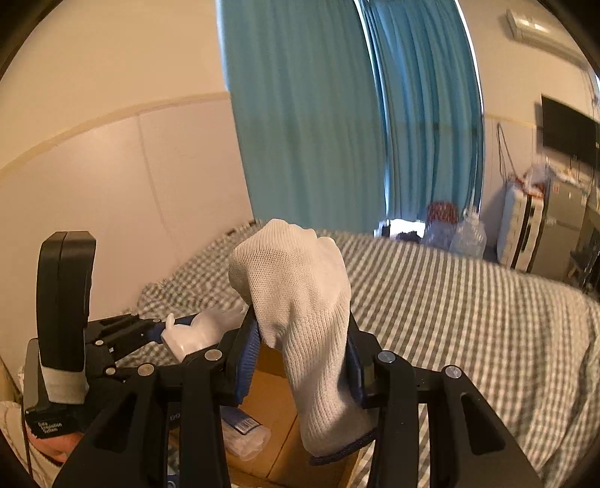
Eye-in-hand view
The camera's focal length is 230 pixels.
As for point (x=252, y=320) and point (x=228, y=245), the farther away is point (x=228, y=245).
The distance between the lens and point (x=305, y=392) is 3 in.
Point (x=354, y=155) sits 58 in from the camera.
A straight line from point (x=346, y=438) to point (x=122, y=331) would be 8 in long.
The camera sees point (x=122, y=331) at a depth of 6 in.
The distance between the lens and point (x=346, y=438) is 3 in.
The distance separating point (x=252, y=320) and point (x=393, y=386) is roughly 3 in.
